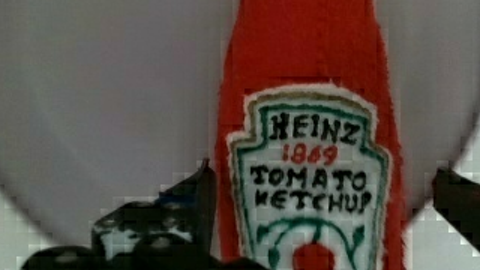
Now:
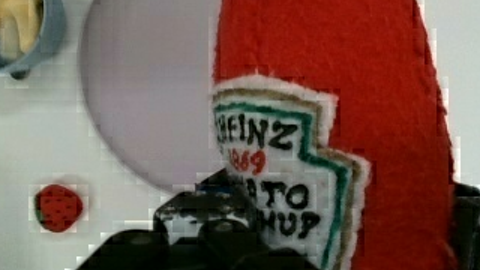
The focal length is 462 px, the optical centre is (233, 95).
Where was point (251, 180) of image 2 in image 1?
moved
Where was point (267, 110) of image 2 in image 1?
moved
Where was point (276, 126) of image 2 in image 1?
moved
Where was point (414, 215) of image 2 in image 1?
moved
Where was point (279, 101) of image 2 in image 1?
moved
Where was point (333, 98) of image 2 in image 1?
moved
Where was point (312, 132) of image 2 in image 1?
moved
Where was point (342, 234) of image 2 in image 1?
moved
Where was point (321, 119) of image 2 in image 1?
moved
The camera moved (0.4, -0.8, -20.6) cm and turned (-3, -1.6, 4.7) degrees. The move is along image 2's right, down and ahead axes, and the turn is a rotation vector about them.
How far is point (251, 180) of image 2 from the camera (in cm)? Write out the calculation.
Match in image 1: it moved, so can't triangulate
Depth ≈ 12.9 cm
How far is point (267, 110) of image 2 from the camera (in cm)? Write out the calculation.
Match in image 1: it moved, so can't triangulate
Depth ≈ 12.6 cm
